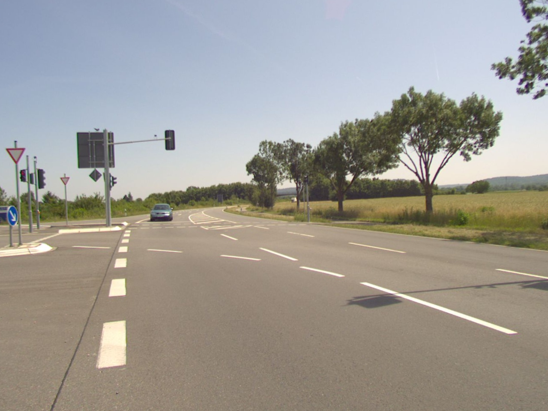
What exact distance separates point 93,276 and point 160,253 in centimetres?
396

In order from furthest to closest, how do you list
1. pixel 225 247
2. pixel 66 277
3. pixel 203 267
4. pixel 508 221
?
1. pixel 508 221
2. pixel 225 247
3. pixel 203 267
4. pixel 66 277

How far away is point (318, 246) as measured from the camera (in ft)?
48.1

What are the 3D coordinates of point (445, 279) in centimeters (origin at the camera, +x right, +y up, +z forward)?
(312, -131, 798)

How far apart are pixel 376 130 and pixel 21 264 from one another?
2723cm

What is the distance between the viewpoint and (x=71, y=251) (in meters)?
13.6

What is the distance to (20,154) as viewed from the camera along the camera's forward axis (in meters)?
13.3

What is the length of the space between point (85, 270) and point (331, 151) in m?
33.3

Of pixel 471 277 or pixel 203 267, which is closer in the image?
pixel 471 277

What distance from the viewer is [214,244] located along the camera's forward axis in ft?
50.4

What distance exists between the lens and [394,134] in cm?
3351

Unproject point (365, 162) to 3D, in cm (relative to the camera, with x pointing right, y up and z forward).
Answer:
(842, 389, 4013)

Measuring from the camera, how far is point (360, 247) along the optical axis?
46.5 feet

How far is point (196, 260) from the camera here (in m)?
11.2

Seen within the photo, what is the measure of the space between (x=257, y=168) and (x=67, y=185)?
150 ft

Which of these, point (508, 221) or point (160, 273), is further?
point (508, 221)

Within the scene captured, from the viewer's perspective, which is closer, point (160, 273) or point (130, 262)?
point (160, 273)

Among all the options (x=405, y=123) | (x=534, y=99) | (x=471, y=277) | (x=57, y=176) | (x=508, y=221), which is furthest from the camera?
(x=405, y=123)

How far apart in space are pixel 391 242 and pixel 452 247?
2267 mm

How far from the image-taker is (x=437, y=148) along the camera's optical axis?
2856 cm

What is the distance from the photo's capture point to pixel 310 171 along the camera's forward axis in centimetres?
4983

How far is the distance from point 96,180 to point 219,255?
18.0m

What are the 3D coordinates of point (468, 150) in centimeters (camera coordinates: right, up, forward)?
(1420, 393, 3206)
